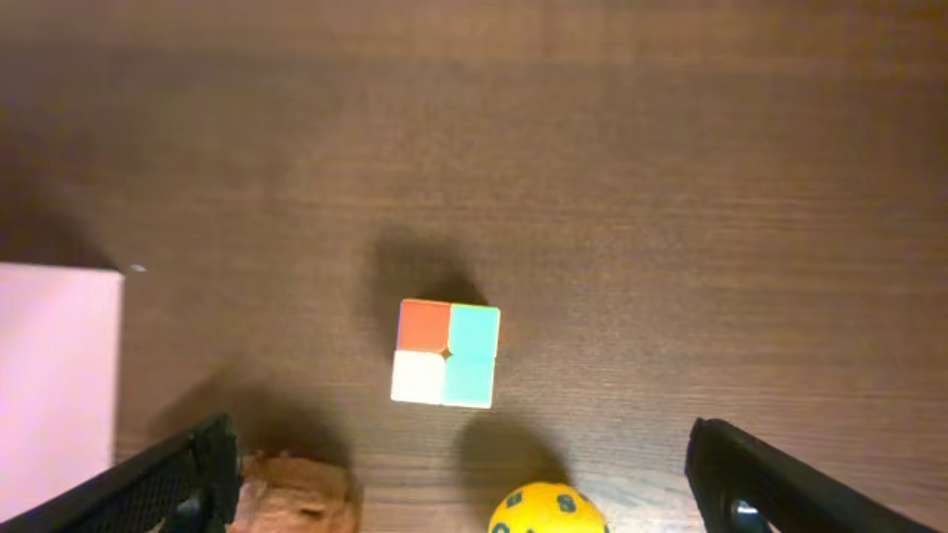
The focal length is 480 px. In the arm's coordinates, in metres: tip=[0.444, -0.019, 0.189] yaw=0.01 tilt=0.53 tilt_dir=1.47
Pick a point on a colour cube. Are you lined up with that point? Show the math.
Colour cube: pixel (446, 350)
Spot straight below the gripper: (452, 363)
Gap right in the picture ≈ -0.003 m
Gap up in the picture ≈ 0.007 m
Picture right, in the arm's axes = (cos(yaw), sin(yaw)) = (cos(0.01), sin(0.01)) = (1.000, 0.010)
Picture up, in the arm's axes = (-sin(yaw), cos(yaw)) = (-0.010, 1.000)
Move = gap right * picture right + gap up * picture up = -0.003 * (1.000, 0.010) + 0.007 * (-0.010, 1.000) = (-0.003, 0.007) m
New position = tip + move = (0.444, -0.019) + (-0.003, 0.007) = (0.441, -0.012) m
Length of the move = sqrt((-0.003)^2 + 0.007^2) = 0.008 m
Lined up (within 0.02 m)? 0.008 < 0.02, so yes
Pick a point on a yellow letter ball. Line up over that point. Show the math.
Yellow letter ball: pixel (544, 508)
Spot straight below the gripper: (452, 363)
Gap right in the picture ≈ 0.046 m
Gap up in the picture ≈ -0.071 m
Picture right, in the arm's axes = (cos(yaw), sin(yaw)) = (cos(0.01), sin(0.01)) = (1.000, 0.010)
Picture up, in the arm's axes = (-sin(yaw), cos(yaw)) = (-0.010, 1.000)
Move = gap right * picture right + gap up * picture up = 0.046 * (1.000, 0.010) + (-0.071) * (-0.010, 1.000) = (0.047, -0.071) m
New position = tip + move = (0.444, -0.019) + (0.047, -0.071) = (0.491, -0.090) m
Length of the move = sqrt(0.047^2 + (-0.071)^2) = 0.085 m
Lined up to begin with (within 0.02 m)? 0.085 >= 0.02, so no
